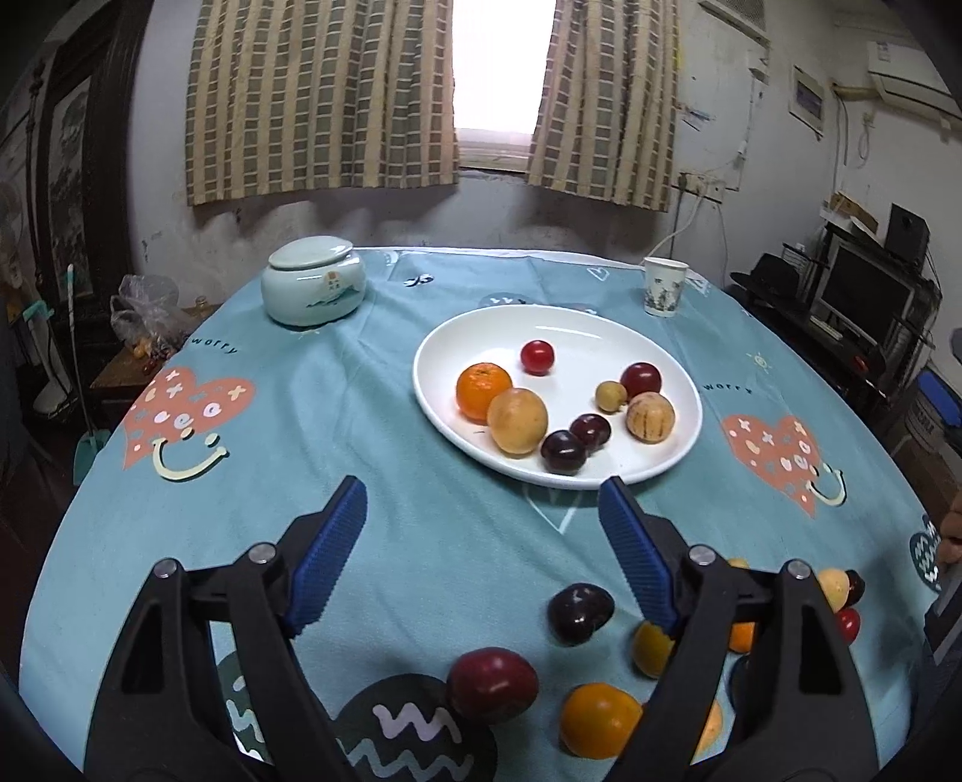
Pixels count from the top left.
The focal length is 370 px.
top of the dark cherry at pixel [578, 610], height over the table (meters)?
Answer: 0.02
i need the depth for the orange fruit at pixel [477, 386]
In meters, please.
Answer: 0.27
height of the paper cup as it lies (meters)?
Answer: 0.08
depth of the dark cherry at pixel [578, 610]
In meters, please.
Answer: 0.15
